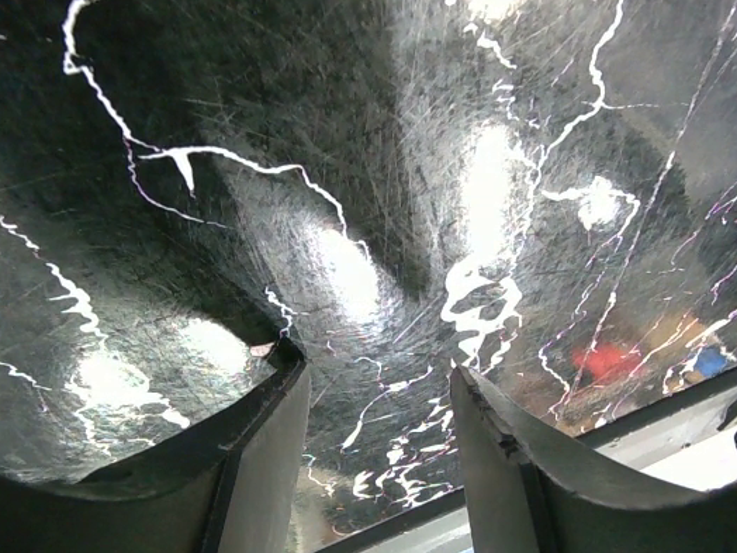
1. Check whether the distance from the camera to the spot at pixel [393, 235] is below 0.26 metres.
yes
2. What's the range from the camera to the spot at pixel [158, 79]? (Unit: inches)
Its depth is about 3.1 inches.
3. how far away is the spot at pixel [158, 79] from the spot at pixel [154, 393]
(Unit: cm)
It comes to 8.2 centimetres.
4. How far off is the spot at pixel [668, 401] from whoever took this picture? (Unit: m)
It's 0.342 metres away.
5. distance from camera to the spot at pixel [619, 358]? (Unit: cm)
Around 23.4 centimetres.
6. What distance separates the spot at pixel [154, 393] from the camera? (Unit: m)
About 0.134 metres.
